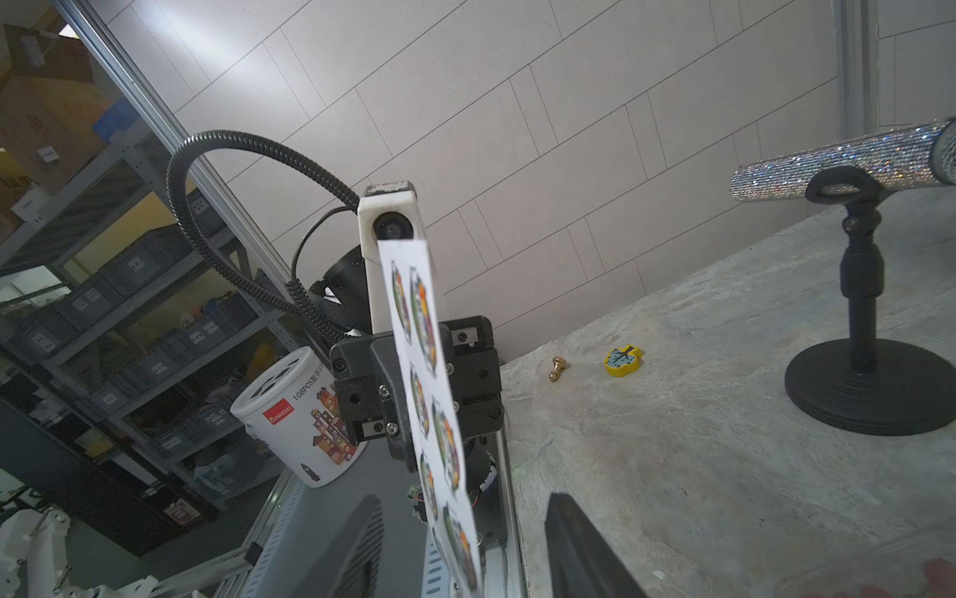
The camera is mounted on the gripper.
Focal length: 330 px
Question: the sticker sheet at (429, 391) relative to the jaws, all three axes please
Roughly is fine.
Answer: left by 1 cm, up by 3 cm, forward by 1 cm

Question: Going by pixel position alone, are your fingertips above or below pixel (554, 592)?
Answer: above

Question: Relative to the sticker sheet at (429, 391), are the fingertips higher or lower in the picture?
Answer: lower

